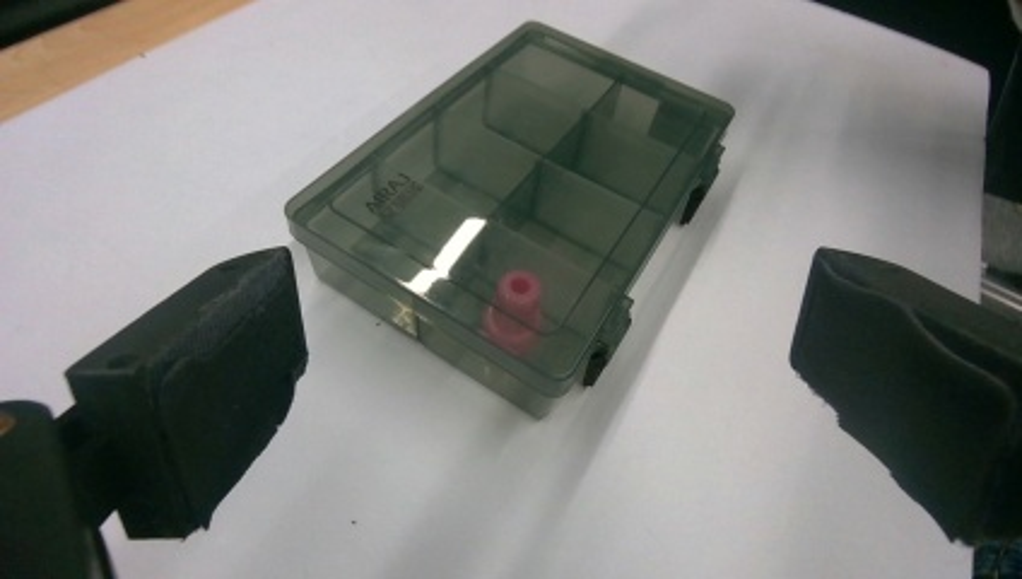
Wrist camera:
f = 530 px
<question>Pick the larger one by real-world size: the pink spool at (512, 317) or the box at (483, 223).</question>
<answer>box</answer>
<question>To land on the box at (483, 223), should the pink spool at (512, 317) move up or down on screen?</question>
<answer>up</answer>
